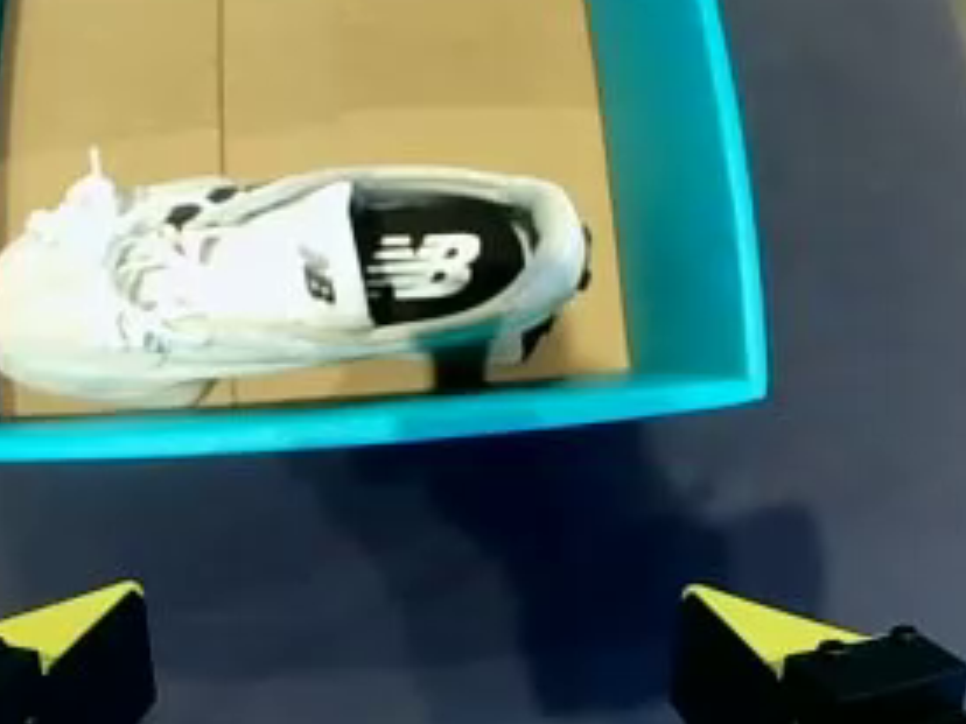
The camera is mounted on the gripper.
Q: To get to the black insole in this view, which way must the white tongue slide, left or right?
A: right
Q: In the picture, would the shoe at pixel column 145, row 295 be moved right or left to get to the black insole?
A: right
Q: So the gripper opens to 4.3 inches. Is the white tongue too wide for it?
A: Nope
